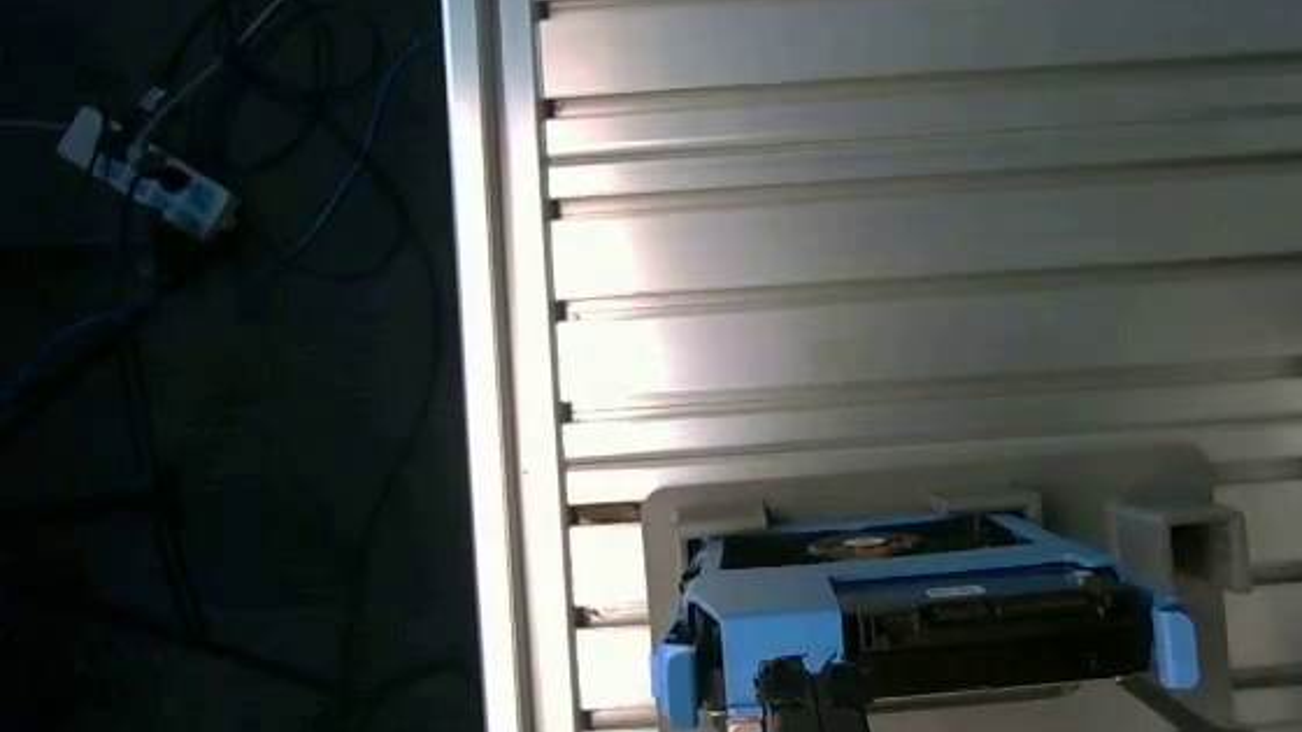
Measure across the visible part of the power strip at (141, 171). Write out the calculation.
Real size ≈ 23.9 cm
Edges: (68, 127), (231, 226)
Size in the image = √((231 − 68)² + (226 − 127)²) = 191 px
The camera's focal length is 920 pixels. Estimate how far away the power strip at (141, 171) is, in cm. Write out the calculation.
Distance from the camera = focal length × real size / size in the image = 920 × 23.9 / 191 = 115.1 cm
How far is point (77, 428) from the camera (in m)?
1.156
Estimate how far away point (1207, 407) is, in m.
0.354
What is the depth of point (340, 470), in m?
1.167
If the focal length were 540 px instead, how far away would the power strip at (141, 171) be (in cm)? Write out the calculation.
Distance from the camera = focal length × real size / size in the image = 540 × 23.9 / 191 = 67.6 cm
